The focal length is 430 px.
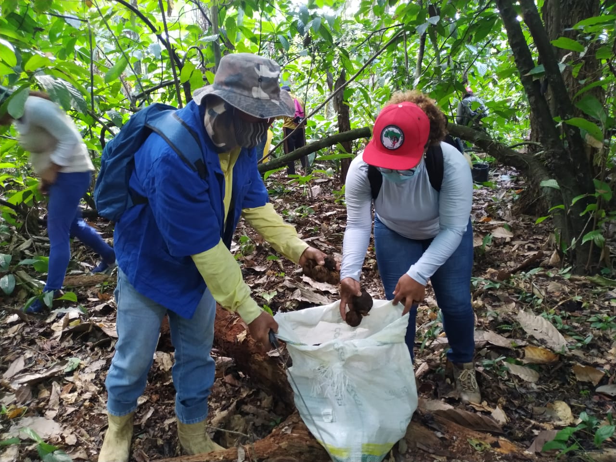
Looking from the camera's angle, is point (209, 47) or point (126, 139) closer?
point (126, 139)

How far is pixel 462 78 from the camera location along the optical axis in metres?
4.18

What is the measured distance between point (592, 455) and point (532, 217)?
2917mm

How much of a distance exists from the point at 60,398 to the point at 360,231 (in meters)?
1.88

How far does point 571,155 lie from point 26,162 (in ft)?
15.6

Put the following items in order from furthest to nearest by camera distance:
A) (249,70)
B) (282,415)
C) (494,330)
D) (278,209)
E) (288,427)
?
1. (278,209)
2. (494,330)
3. (282,415)
4. (288,427)
5. (249,70)

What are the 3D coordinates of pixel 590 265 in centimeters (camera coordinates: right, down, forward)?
(206, 25, 310)

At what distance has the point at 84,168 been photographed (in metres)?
2.66

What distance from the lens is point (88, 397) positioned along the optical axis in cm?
234

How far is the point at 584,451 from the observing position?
1782mm

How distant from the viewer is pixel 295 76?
222 inches

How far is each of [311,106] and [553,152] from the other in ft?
18.3

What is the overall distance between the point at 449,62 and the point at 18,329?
377 centimetres

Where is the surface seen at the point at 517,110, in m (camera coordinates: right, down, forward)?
(1.71, -0.98, 3.48)

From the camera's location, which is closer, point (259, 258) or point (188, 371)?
point (188, 371)

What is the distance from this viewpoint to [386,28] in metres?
3.47

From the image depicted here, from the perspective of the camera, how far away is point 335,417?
5.55 ft

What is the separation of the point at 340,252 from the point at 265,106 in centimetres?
247

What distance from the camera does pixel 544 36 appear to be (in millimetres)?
2744

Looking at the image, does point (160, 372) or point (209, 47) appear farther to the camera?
point (209, 47)

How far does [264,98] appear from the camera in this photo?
4.86 feet

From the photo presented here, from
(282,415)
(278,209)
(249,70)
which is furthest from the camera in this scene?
(278,209)

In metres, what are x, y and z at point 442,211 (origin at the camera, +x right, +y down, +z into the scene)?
(0.60, -0.09, 1.91)
